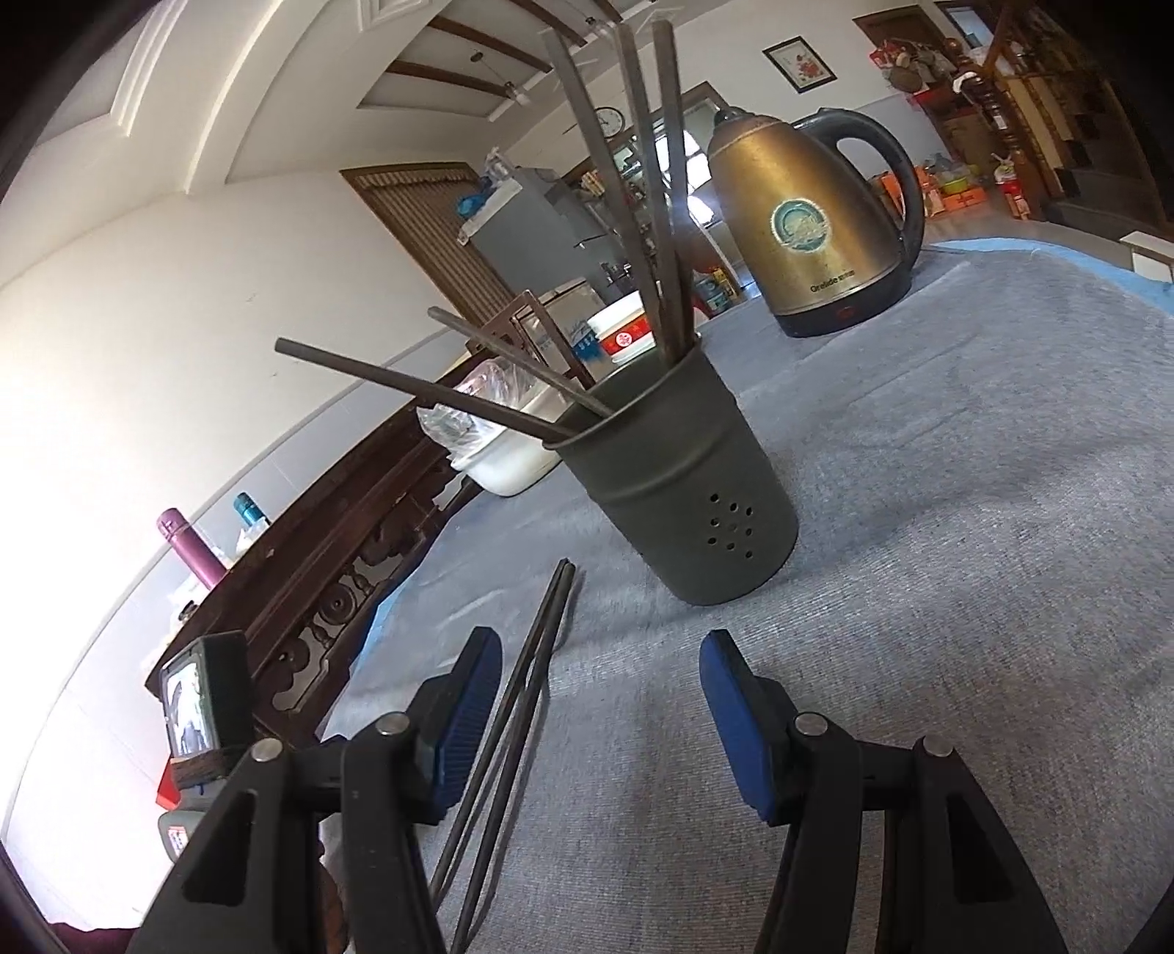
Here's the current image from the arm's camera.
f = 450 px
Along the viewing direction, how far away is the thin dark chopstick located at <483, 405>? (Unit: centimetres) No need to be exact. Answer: 18 cm.
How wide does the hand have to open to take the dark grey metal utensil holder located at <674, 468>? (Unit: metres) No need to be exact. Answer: Looks like 0.07 m.
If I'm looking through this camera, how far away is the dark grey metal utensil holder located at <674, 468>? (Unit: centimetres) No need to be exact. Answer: 16 cm.
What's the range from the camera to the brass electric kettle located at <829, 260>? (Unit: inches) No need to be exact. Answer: Approximately 12 in.
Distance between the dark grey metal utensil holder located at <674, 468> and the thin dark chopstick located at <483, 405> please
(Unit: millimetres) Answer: roughly 80 mm
